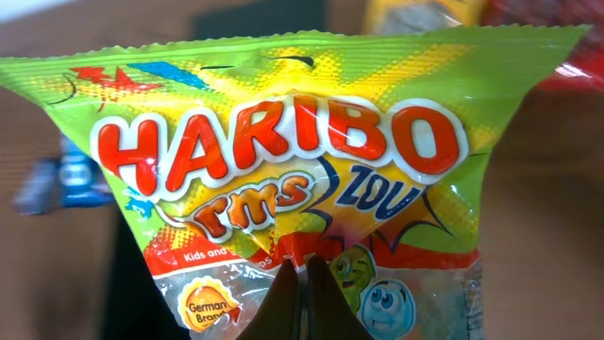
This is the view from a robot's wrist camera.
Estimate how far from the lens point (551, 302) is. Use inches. 9.2 inches.
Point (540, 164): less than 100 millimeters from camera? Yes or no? No.
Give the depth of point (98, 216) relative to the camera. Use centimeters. 40.8 centimeters.
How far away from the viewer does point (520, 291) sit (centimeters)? 24.0 centimeters.
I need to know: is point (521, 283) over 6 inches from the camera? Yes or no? Yes.
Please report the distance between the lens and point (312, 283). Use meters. 0.076 meters.
